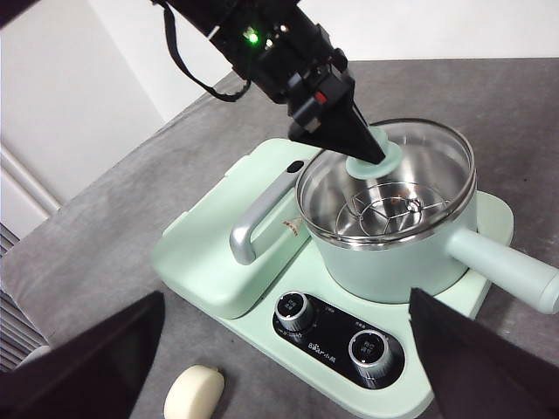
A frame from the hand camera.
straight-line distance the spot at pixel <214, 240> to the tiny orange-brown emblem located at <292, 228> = 9.3 cm.
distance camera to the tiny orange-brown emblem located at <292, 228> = 43.4 cm.
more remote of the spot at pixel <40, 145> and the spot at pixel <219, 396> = The spot at pixel <40, 145>.
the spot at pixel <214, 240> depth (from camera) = 45.5 cm.
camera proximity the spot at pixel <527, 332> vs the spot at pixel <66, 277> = The spot at pixel <527, 332>.
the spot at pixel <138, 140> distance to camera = 163.0 cm.
